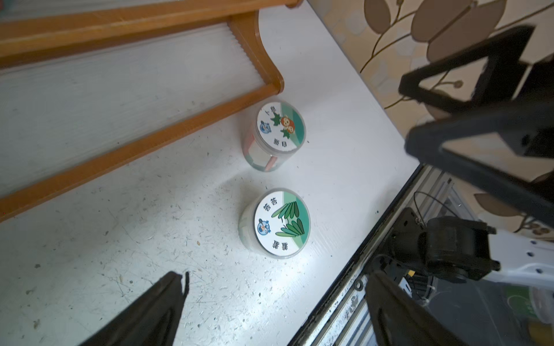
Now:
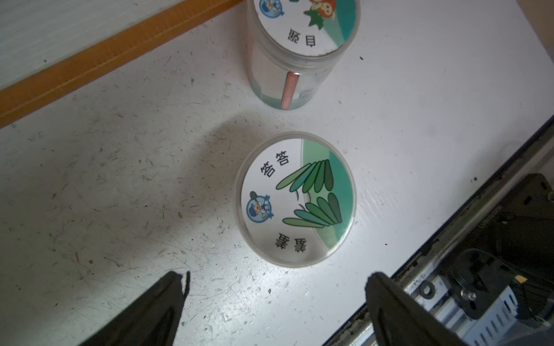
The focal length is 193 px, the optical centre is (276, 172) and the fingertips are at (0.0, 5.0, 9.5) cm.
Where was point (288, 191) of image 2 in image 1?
[277, 218]
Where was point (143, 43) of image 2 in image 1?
[183, 133]
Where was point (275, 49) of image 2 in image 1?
[267, 147]
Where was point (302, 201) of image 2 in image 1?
[284, 223]
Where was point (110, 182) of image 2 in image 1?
[149, 222]
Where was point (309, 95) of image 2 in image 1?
[280, 164]
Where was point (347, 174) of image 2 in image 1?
[305, 208]
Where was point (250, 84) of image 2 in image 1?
[244, 156]
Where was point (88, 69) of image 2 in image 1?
[148, 149]
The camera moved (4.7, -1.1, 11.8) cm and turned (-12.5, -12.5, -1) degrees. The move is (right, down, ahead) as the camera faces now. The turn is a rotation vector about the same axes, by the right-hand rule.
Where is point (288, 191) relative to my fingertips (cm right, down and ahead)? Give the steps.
Same point in image 1: (277, 218)
Lens distortion: small
Without the rotation = (277, 218) rotated by (12.5, 12.5, 1) degrees = (319, 176)
Disparity in x = 319 - 288 = 31 px
Pixels from centre = 319 - 276 = 43 px
Depth = (focal length × move right - pixels from centre × move ahead) / disparity = (193 × 4.7 - 43 × 11.8) / 31 = (907.1 - 507.4) / 31 = 399.7 / 31 = 12.9 cm
Right of the camera = (x - centre x) × depth / focal length = (288 - 276) × 12.9 / 193 = 0.8 cm
Down from the camera = (y - centre y) × depth / focal length = (191 - 172) × 12.9 / 193 = 1.3 cm
From the fingertips = (right, down, depth) - fingertips = (0.8, 1.3, 12.9) - (0.0, 5.0, 9.5) = (0.8, -3.7, 3.4) cm
Between the fingers? no
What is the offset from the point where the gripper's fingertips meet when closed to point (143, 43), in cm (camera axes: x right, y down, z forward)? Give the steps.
Same point in image 1: (183, 133)
Lens distortion: small
Without the rotation = (183, 133) rotated by (12.5, 12.5, 1) degrees = (227, 90)
Disparity in x = 227 - 143 = 84 px
Pixels from centre = 227 - 276 = -49 px
Depth = (focal length × move right - pixels from centre × move ahead) / disparity = (193 × 4.7 - (-49) × 11.8) / 84 = (907.1 - (-578.2)) / 84 = 1485.3 / 84 = 17.7 cm
Right of the camera ≈ -12.2 cm
Down from the camera ≈ -11.2 cm
From the fingertips = (right, down, depth) - fingertips = (-12.2, -11.2, 17.7) - (0.0, 5.0, 9.5) = (-12.2, -16.2, 8.2) cm
Between the fingers? no
